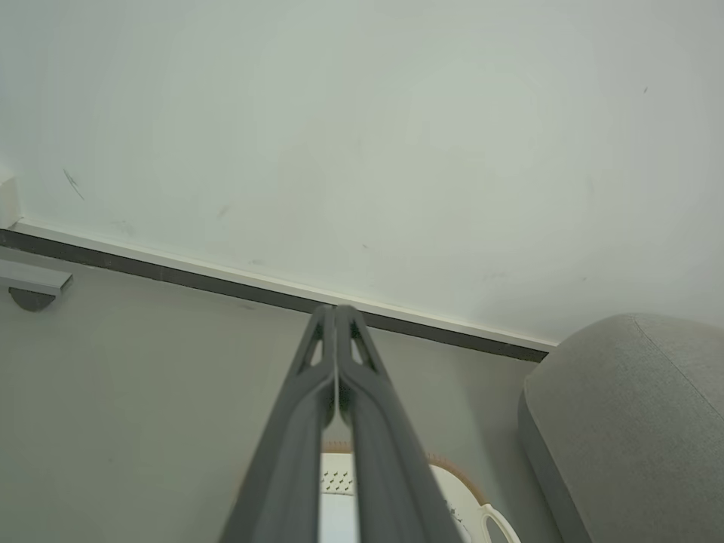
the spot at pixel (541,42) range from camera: 0.56 metres
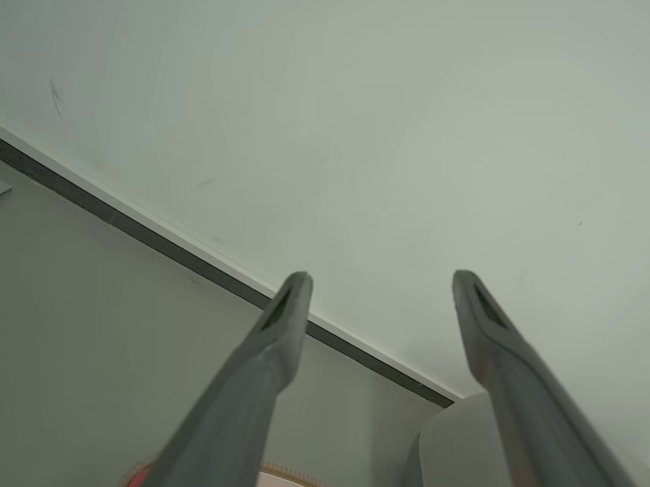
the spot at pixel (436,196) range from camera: 0.64 metres
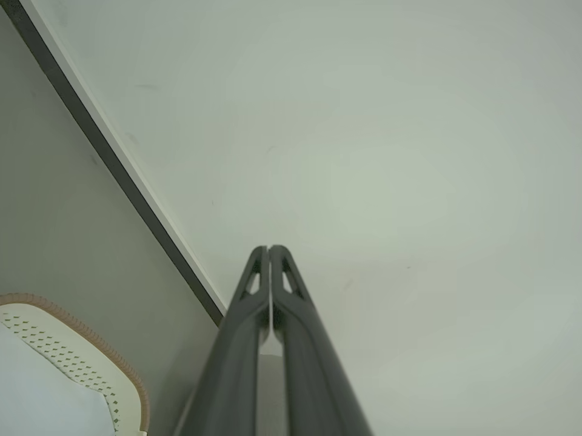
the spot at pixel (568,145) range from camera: 0.61 metres
